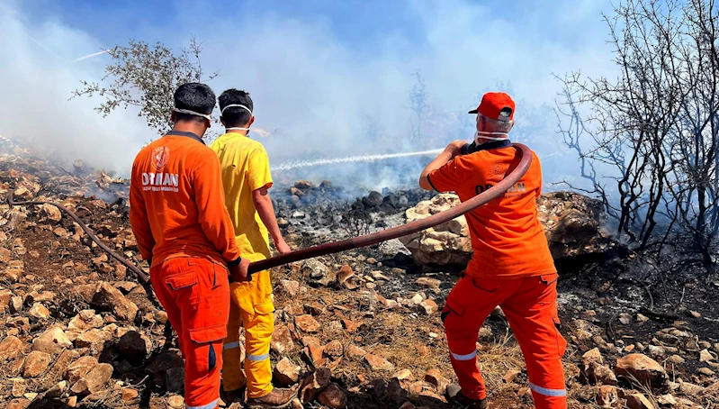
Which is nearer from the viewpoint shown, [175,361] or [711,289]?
[175,361]

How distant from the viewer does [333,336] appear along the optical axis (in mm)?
4113

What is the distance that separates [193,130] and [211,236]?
594 millimetres

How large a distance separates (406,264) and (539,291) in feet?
13.9

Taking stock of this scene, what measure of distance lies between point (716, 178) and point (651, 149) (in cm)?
89

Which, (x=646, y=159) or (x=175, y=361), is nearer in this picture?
(x=175, y=361)

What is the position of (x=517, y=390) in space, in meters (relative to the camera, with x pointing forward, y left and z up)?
(3.24, -1.14, -1.33)

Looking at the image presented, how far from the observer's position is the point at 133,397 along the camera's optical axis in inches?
117

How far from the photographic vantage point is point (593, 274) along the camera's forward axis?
19.0 feet

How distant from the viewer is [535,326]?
255 centimetres

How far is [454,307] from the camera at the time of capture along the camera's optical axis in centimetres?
278

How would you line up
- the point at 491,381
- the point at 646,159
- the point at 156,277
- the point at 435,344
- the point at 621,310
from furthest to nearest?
the point at 646,159 → the point at 621,310 → the point at 435,344 → the point at 491,381 → the point at 156,277

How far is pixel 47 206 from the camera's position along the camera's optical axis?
6.94m

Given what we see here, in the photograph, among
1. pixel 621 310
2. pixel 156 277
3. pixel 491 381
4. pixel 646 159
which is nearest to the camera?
pixel 156 277

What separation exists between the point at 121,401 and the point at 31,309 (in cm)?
169

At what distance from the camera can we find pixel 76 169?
1549 cm

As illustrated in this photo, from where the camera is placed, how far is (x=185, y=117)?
7.86 ft

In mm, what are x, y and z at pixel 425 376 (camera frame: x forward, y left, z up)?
(3391, -494, -1288)

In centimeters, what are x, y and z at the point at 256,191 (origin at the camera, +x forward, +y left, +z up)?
(279, 64, 8)

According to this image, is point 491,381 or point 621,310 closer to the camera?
point 491,381

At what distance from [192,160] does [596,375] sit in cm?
309

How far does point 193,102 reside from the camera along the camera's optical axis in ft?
7.79

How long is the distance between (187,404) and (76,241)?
5.04m
